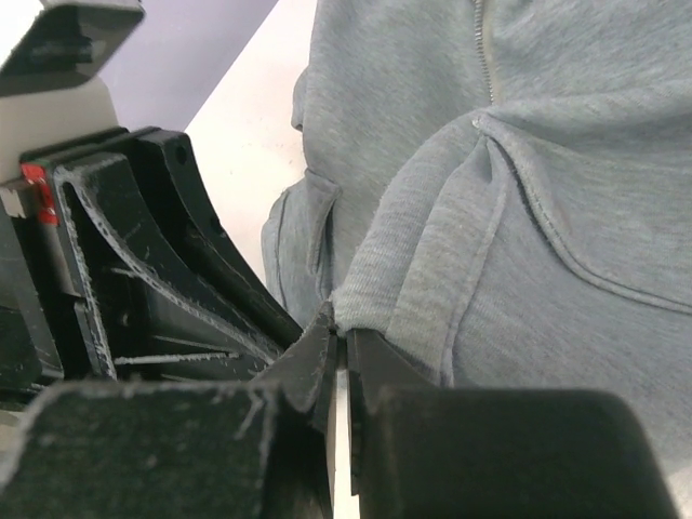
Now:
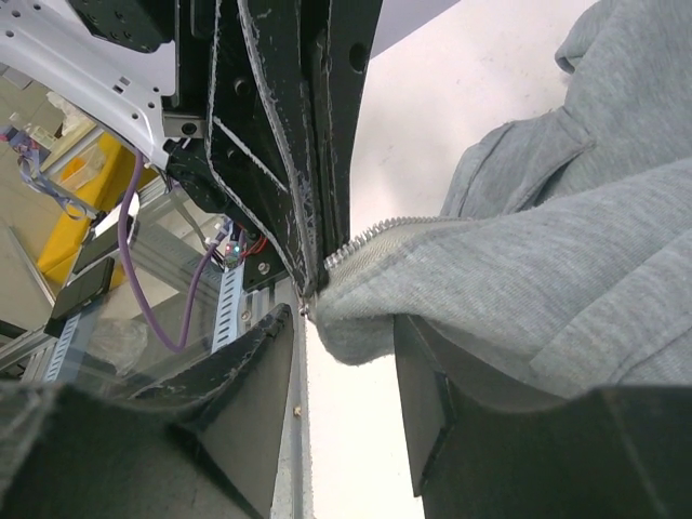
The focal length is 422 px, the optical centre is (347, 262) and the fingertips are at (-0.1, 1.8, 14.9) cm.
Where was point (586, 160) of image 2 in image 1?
[341, 203]
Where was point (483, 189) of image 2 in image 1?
[290, 256]
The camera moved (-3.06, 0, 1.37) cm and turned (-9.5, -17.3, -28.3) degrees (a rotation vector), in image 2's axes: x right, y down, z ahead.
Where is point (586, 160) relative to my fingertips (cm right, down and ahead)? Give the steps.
In image 1: (341, 203)
Lens distortion: small
Corrected for the turn = (341, 203) rotated by (9.5, 17.3, 28.3) degrees = (519, 164)
Disparity in x = 519 - 586 = -67 px
Pixels from centre = 519 - 347 = 172 px
Depth = (focal length · move right - pixels from centre · move ahead) / disparity = (422 · (-3.06) - 172 · 1.37) / (-67) = (-1291.32 - 235.64) / (-67) = -1526.96 / (-67) = 22.8 cm
Right of the camera ≈ 13.1 cm
Down from the camera ≈ -5.6 cm
From the fingertips = (right, down, depth) - fingertips = (13.1, -5.6, 22.8) - (-0.1, 1.8, 14.9) = (13.2, -7.4, 7.9) cm
Between the fingers? no
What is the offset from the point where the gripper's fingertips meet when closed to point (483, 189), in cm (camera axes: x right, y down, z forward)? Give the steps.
In image 1: (290, 256)
Lens distortion: small
Corrected for the turn = (290, 256) rotated by (9.5, 17.3, 28.3) degrees = (441, 192)
Disparity in x = 441 - 483 = -42 px
Pixels from centre = 441 - 347 = 94 px
Depth = (focal length · move right - pixels from centre · move ahead) / disparity = (422 · (-3.06) - 94 · 1.37) / (-42) = (-1291.32 - 128.78) / (-42) = -1420.1 / (-42) = 33.8 cm
Right of the camera = (x - centre x) · depth / focal length = (483 - 347) · 33.8 / 422 = 10.9 cm
Down from the camera = (y - centre y) · depth / focal length = (189 - 262) · 33.8 / 422 = -5.8 cm
From the fingertips = (right, down, depth) - fingertips = (10.9, -5.8, 33.8) - (-0.1, 1.8, 14.9) = (11.0, -7.6, 18.9) cm
Between the fingers? no
